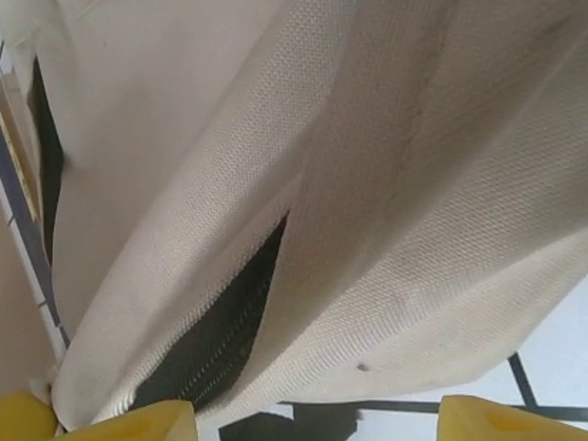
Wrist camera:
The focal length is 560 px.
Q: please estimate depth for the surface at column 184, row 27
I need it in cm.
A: 20.1 centimetres
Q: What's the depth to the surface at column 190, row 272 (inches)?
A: 5.5 inches
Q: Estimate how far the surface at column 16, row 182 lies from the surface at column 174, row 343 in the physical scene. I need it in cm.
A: 40.6 centimetres
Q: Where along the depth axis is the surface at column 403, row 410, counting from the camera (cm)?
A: 19.1 centimetres
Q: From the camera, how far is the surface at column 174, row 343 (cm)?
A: 13.9 centimetres
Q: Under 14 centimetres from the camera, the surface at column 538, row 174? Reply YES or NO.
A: YES
